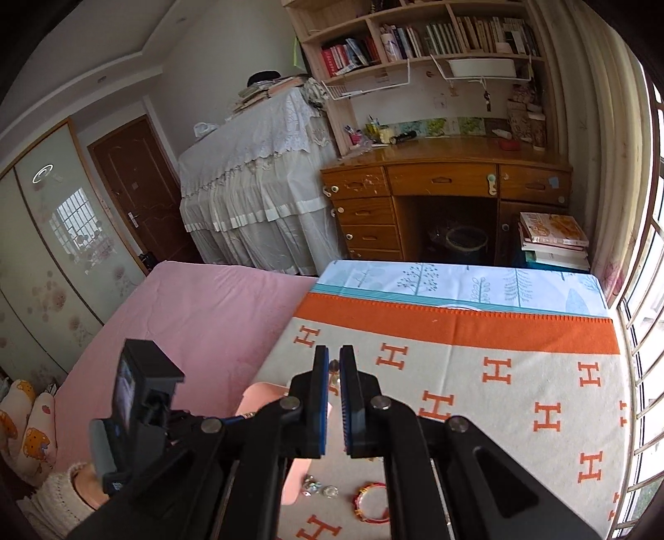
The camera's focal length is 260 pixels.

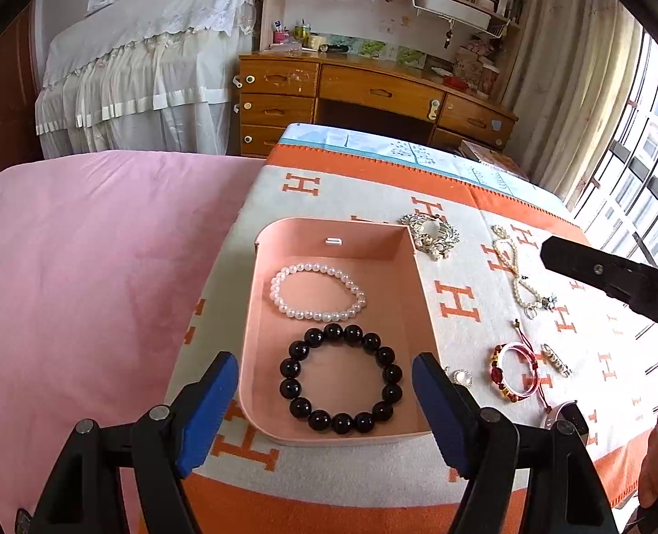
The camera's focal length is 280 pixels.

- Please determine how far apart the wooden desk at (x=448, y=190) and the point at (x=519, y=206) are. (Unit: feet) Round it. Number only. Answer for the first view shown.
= 1
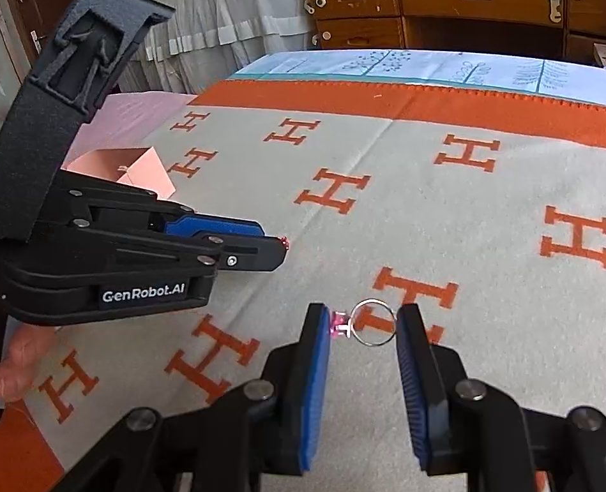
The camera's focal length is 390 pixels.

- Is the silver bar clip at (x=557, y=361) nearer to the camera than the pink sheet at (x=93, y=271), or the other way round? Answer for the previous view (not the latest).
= silver bar clip
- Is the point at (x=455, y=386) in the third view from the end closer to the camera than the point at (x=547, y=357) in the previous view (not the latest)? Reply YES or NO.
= NO
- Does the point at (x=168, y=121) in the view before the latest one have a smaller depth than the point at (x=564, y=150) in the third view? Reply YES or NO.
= NO
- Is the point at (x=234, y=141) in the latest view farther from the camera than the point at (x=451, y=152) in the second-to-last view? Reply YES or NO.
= NO
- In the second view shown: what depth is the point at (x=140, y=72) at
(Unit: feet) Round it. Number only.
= 3
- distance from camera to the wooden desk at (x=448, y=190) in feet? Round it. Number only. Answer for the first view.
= 3
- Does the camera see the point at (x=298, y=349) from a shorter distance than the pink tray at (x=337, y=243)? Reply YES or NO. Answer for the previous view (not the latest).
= YES
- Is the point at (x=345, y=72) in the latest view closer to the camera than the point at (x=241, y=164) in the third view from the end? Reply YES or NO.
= YES
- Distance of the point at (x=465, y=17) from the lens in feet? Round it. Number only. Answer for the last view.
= 3
